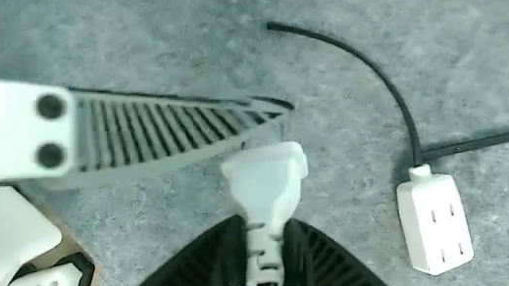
Q: Measure the width of the white outlet socket from the image. No need to be exact.
A: 3 cm
Q: what length is the white outlet socket
No need to be exact.
A: 6 cm
Q: Is it the white outlet socket or the white two-prong plug that's farther from the camera?
A: the white outlet socket
